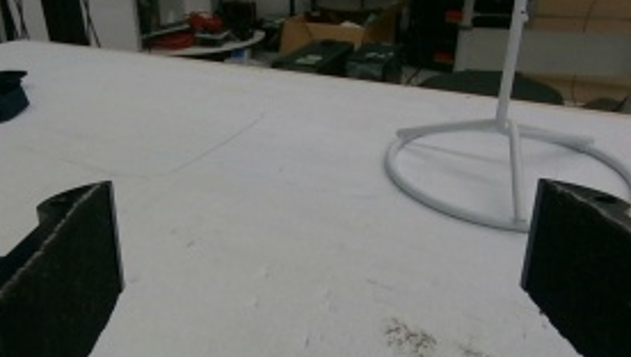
The spot at <133, 188> — depth? In cm, please. -> 27.6 centimeters.
Find the distance between the spot at <460, 117> and the camera. In cm, please. -> 38.3 centimeters.
I'd like the distance from the camera to the spot at <563, 291>. In cm, please. -> 9.5 centimeters.
